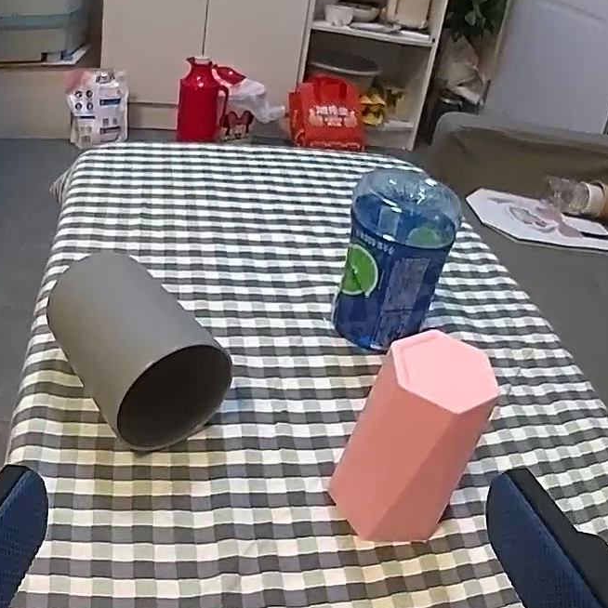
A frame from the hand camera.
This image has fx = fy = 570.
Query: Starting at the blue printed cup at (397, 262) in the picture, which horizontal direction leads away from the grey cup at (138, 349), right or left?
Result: right
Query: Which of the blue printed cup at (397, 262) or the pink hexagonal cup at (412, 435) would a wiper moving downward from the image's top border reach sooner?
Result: the blue printed cup
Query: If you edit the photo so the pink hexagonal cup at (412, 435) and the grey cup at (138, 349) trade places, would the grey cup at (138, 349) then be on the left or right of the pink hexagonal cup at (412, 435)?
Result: right
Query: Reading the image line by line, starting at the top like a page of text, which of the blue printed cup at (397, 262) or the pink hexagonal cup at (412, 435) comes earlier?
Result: the blue printed cup
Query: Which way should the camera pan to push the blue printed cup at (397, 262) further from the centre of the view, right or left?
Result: left
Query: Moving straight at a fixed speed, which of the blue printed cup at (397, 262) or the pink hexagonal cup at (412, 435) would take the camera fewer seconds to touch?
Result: the pink hexagonal cup
